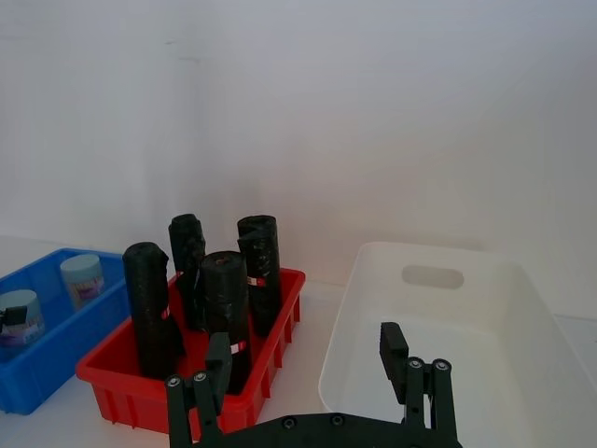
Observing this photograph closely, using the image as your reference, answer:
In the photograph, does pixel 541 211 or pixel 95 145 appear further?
pixel 95 145

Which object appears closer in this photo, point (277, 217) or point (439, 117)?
point (439, 117)

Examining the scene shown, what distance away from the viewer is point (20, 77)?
63.5cm

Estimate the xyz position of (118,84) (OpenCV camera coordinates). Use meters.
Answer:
(-0.288, -0.226, 0.588)

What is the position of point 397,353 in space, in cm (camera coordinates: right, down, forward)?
(4.1, 5.3, 15.0)

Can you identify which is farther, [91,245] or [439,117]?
[91,245]

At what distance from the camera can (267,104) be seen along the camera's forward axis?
0.53 meters

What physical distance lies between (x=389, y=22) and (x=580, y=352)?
47.7cm

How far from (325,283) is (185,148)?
322 mm

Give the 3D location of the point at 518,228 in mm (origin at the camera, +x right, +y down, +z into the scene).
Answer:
(303, 5, 499)

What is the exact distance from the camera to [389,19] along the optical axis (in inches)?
17.57

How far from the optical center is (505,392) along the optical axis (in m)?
0.39

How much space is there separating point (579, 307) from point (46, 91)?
914 mm

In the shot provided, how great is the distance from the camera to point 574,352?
0.30 metres

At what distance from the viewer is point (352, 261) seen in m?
0.59

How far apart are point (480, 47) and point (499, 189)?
0.18 metres

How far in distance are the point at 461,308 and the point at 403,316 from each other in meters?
0.08

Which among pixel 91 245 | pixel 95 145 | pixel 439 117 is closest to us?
pixel 439 117

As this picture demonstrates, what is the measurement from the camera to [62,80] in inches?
24.13

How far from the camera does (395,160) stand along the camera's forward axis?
512mm

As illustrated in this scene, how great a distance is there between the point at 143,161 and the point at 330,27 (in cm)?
37.7

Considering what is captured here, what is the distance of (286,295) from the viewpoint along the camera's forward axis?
502 millimetres

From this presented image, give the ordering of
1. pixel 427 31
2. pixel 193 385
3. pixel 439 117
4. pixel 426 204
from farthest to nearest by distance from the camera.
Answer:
1. pixel 426 204
2. pixel 439 117
3. pixel 427 31
4. pixel 193 385
